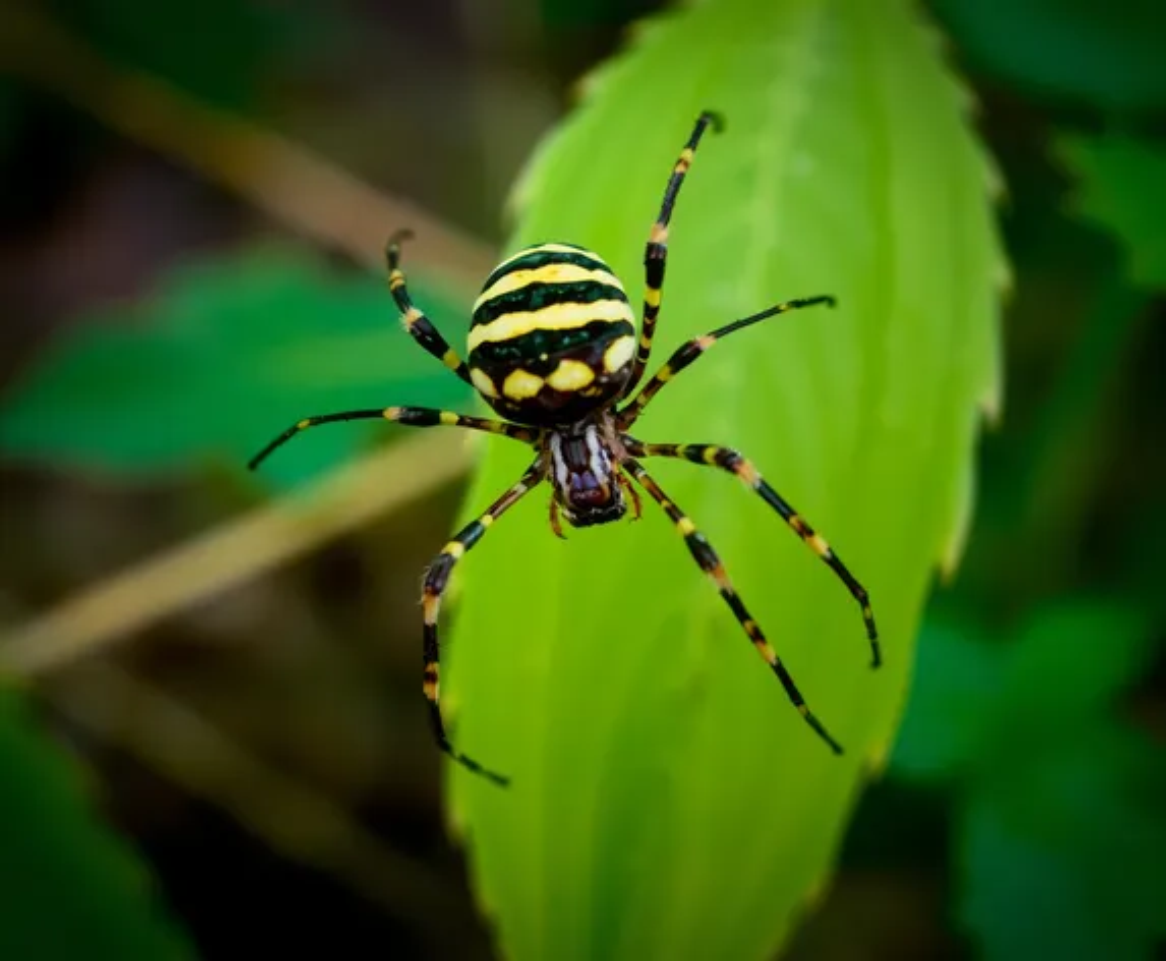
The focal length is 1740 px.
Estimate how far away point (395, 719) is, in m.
0.166
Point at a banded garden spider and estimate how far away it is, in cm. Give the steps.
Location: (580, 412)
Endpoints: (410, 235), (831, 748)
Span in pixels = √((831 − 410)² + (748 − 235)²) = 664 px
Real span ≈ 4.2 cm
Distance from the camera = focal length × real span / span in pixels = 1740 × 4.2 / 664 = 11.0 cm
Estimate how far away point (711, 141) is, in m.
0.103
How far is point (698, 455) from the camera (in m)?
0.099
